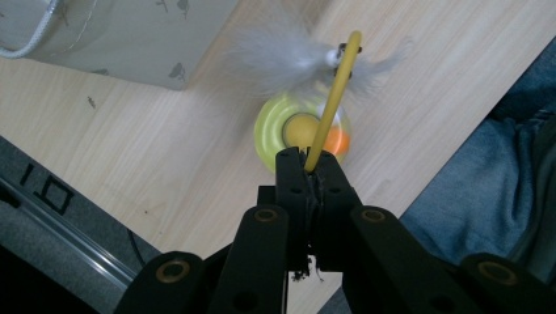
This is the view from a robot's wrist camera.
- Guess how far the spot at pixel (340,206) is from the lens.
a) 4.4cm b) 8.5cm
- b) 8.5cm
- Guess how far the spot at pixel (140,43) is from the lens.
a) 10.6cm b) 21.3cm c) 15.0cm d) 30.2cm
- b) 21.3cm
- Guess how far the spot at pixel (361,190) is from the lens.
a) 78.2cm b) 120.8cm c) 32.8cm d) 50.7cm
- c) 32.8cm
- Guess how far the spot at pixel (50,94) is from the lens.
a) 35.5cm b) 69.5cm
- a) 35.5cm
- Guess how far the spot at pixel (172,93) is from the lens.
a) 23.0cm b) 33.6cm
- b) 33.6cm
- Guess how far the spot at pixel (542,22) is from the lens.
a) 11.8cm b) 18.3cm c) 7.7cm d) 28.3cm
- d) 28.3cm
